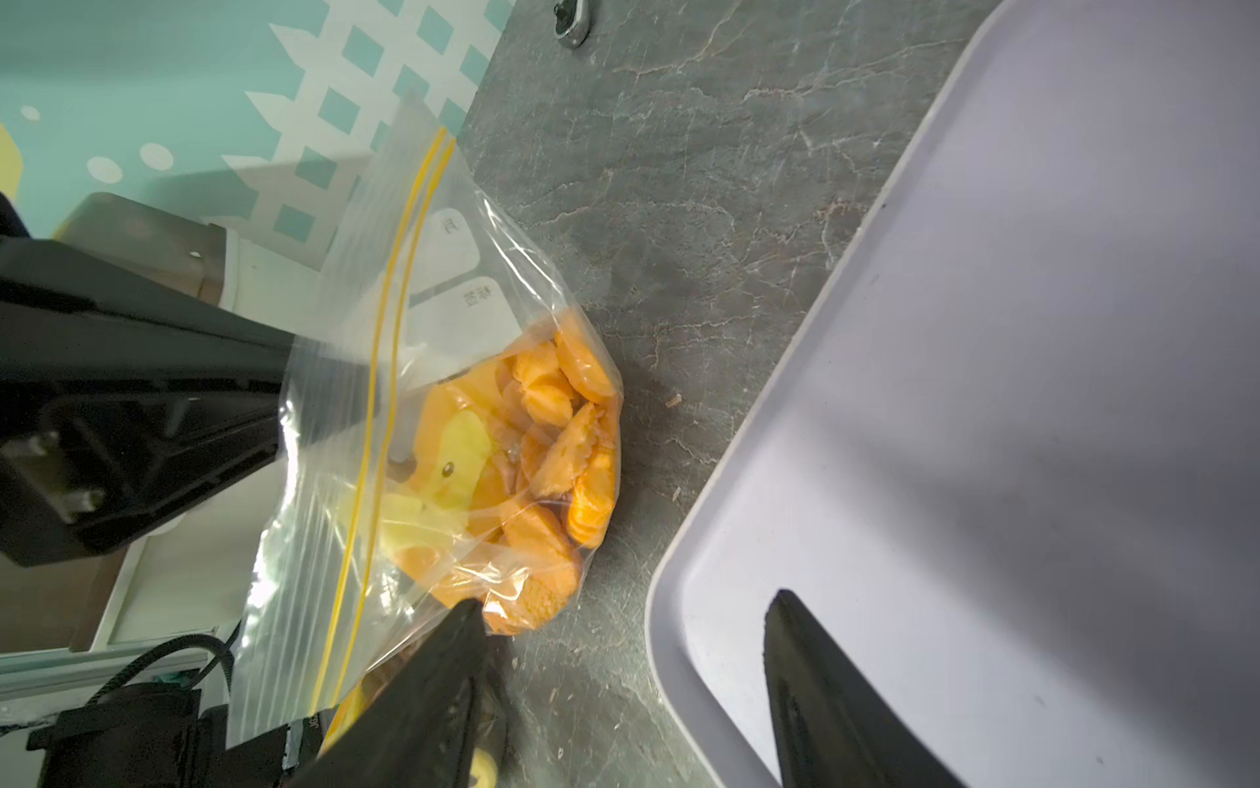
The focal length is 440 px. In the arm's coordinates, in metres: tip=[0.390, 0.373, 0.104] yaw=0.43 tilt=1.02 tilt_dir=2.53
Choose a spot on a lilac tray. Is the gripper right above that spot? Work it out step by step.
Lilac tray: at (986, 474)
Where the gripper would land: (775, 605)
Offset right in the picture ~ 0.069 m
Offset up in the picture ~ 0.037 m
Picture right, in the arm's axes = (cos(yaw), sin(yaw)) = (cos(0.43), sin(0.43)) = (0.909, 0.417)
Picture up, in the arm's axes = (-sin(yaw), cos(yaw)) = (-0.417, 0.909)
Move = offset right * picture right + offset up * picture up = 0.069 * (0.909, 0.417) + 0.037 * (-0.417, 0.909) = (0.047, 0.062) m
Goal = tip + move = (0.390, 0.373) + (0.047, 0.062) = (0.437, 0.435) m
Length of the move = sqrt(0.047**2 + 0.062**2) = 0.078 m
Lined up (within 0.02 m)? 0.078 >= 0.02, so no
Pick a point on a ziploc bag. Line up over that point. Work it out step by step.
Ziploc bag: at (430, 540)
Where the gripper would land: (775, 605)
Offset right in the picture ~ -0.081 m
Offset up in the picture ~ 0.020 m
Picture right, in the arm's axes = (cos(yaw), sin(yaw)) = (cos(0.43), sin(0.43)) = (0.909, 0.417)
Picture up, in the arm's axes = (-sin(yaw), cos(yaw)) = (-0.417, 0.909)
Move = offset right * picture right + offset up * picture up = -0.081 * (0.909, 0.417) + 0.020 * (-0.417, 0.909) = (-0.082, -0.016) m
Goal = tip + move = (0.390, 0.373) + (-0.082, -0.016) = (0.308, 0.357) m
Length of the move = sqrt((-0.082)**2 + (-0.016)**2) = 0.084 m
Already lined up (within 0.02 m)? 0.084 >= 0.02, so no
